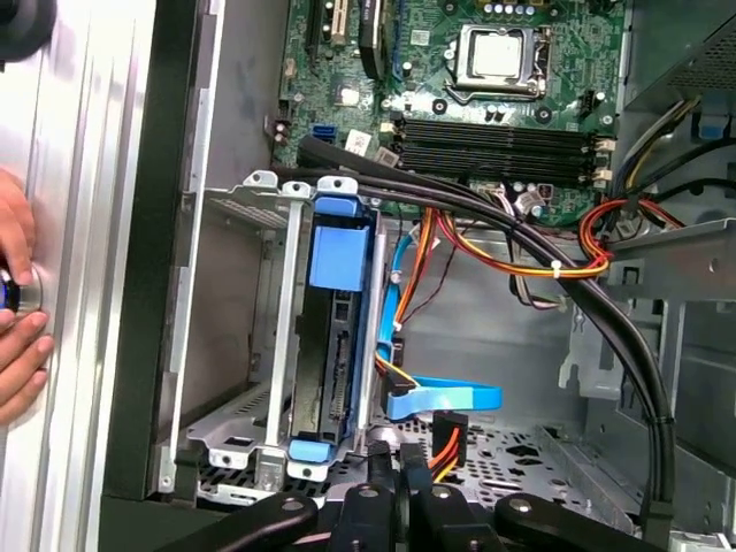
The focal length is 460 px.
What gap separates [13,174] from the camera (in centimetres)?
38.1

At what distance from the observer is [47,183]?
379 mm

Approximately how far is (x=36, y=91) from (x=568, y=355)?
1.530 feet

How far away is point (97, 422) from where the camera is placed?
0.370 metres

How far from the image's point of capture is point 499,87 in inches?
12.82

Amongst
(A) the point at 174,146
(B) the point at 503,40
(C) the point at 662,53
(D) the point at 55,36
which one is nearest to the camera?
(A) the point at 174,146

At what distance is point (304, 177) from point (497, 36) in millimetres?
179

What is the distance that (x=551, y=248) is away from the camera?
0.256 m

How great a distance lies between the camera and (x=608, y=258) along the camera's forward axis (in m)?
0.260

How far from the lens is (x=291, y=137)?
342mm

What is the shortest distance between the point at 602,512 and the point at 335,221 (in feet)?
0.600

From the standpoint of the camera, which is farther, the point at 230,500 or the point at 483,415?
the point at 483,415

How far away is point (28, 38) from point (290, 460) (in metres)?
0.419

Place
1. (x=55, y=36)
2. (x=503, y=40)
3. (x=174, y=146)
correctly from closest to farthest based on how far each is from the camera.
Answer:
(x=174, y=146)
(x=503, y=40)
(x=55, y=36)

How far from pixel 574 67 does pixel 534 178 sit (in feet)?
0.288

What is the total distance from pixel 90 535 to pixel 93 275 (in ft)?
0.692

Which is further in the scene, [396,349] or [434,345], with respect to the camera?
[434,345]

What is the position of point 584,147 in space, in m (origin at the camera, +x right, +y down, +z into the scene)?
(0.152, -0.094, 0.317)

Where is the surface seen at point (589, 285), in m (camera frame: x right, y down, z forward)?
(0.117, 0.002, 0.239)

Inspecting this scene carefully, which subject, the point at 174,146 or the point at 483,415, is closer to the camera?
the point at 174,146

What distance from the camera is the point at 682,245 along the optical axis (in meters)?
0.227

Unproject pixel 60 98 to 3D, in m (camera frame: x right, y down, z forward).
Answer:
(-0.260, -0.155, 0.379)

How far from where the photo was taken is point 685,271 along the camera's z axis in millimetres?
221
